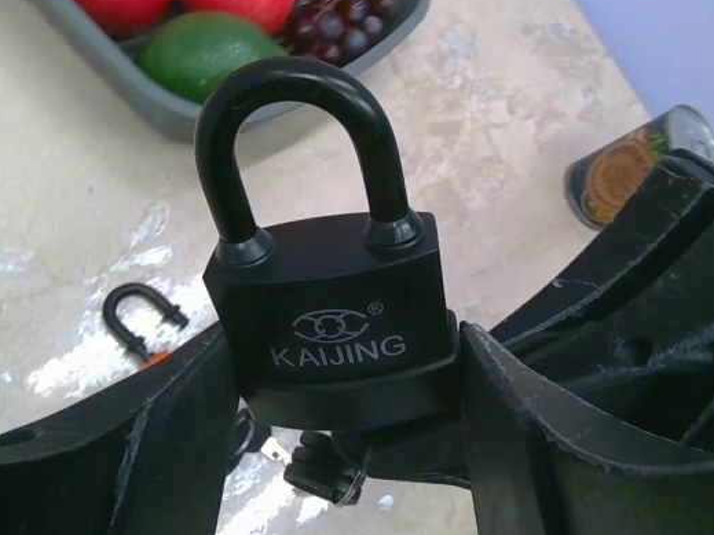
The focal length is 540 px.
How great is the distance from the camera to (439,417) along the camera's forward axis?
0.148 m

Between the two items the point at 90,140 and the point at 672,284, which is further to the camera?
the point at 90,140

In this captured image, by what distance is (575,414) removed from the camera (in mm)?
86

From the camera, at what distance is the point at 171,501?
3.88 inches

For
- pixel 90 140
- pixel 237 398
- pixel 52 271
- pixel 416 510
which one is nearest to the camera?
pixel 237 398

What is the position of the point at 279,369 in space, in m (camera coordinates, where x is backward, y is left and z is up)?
(-0.128, 0.018, -0.024)

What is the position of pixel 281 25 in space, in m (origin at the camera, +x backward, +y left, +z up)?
(-0.339, 0.048, 0.155)

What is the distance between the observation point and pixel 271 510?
11.93 inches

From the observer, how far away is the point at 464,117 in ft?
1.500

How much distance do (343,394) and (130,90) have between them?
0.224 metres

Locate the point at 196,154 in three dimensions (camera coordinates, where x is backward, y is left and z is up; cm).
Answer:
(-11.1, 3.3, 2.3)

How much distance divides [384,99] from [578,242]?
22.0 centimetres

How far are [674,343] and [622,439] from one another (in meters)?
0.065

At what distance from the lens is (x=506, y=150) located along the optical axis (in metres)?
0.471

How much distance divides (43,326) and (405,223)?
238 mm

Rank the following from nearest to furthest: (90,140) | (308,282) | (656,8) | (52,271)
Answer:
(308,282) < (52,271) < (90,140) < (656,8)

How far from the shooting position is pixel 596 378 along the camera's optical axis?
136mm

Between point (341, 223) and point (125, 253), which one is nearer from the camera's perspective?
point (341, 223)

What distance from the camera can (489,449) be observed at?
0.366ft

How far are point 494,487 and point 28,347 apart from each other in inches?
9.94

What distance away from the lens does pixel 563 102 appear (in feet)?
1.737

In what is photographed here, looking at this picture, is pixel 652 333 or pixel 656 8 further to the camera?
pixel 656 8

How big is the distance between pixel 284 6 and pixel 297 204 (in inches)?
4.89
